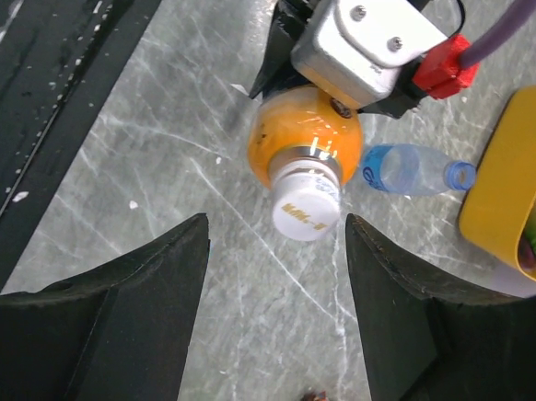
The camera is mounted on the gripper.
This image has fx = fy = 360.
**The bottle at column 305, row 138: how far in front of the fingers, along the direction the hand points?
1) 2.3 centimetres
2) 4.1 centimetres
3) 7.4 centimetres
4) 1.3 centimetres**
2

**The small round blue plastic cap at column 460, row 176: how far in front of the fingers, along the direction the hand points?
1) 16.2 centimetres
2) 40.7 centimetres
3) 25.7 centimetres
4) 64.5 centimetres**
1

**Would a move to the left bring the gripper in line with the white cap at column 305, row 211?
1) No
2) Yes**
1

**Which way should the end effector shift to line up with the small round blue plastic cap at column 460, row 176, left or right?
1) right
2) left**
1

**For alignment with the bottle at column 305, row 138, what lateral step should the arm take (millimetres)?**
Right by 13 millimetres

